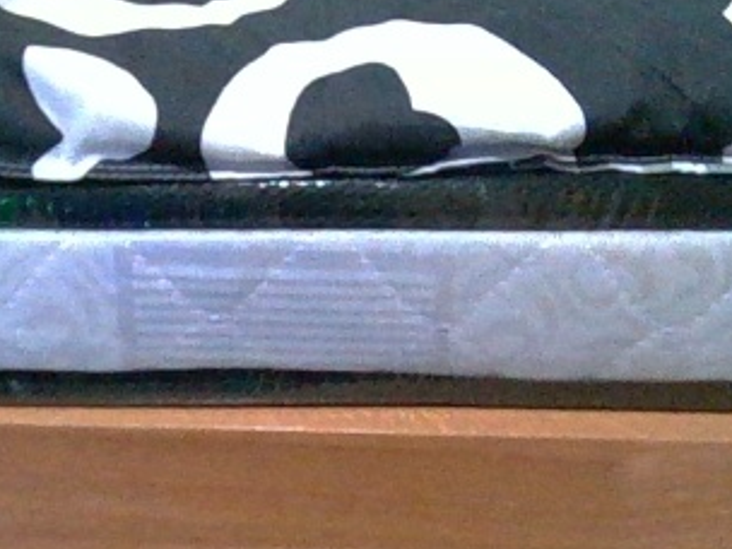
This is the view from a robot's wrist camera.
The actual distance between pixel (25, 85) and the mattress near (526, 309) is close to 6.9 inches.
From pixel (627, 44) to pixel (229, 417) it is 7.0 inches.
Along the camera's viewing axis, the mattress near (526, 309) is 12.4 inches out.
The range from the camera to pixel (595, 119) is 11.7 inches.
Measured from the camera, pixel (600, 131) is 11.7 inches away.
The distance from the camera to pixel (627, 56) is 12.7 inches.
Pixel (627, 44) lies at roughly 12.9 inches from the camera.
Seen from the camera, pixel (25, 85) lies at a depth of 11.9 inches.
